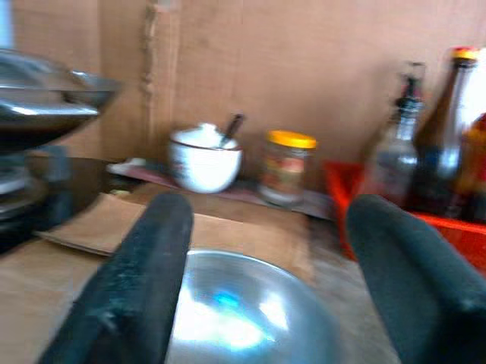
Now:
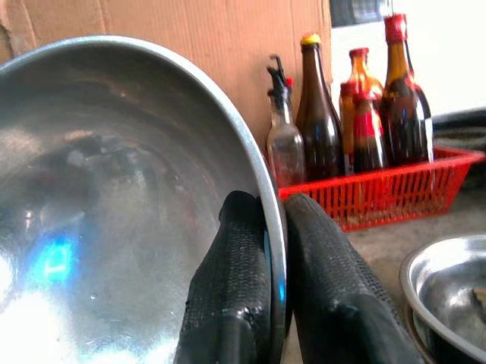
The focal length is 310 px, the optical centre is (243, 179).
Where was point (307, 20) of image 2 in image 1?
[465, 30]
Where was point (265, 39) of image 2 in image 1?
[404, 40]
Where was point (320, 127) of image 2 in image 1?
[438, 155]
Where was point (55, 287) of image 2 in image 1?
hidden
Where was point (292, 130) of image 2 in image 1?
[407, 149]
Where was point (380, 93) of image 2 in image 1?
out of view
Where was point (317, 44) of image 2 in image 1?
[474, 62]
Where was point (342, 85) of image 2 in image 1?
[483, 116]
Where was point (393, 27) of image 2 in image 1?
out of view
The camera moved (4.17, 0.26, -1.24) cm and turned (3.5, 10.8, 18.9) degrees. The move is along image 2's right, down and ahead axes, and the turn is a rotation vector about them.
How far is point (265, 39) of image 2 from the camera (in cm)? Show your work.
Match in image 1: (404, 40)
Lens distortion: small
Without the rotation = (404, 40) rotated by (-3.5, -10.8, -18.9) degrees = (289, 38)
Disparity in x = 289 - 265 = 24 px
Pixels from centre = 289 - 243 = 46 px
Depth = (focal length × move right - pixels from centre × move ahead) / disparity = (310 × 4.17 - 46 × (-1.24)) / 24 = (1292.7 - (-57.04)) / 24 = 1349.74 / 24 = 56.2 cm
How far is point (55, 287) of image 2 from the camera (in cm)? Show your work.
Match in image 1: hidden, so can't triangulate
Estimated depth ≈ 13.2 cm
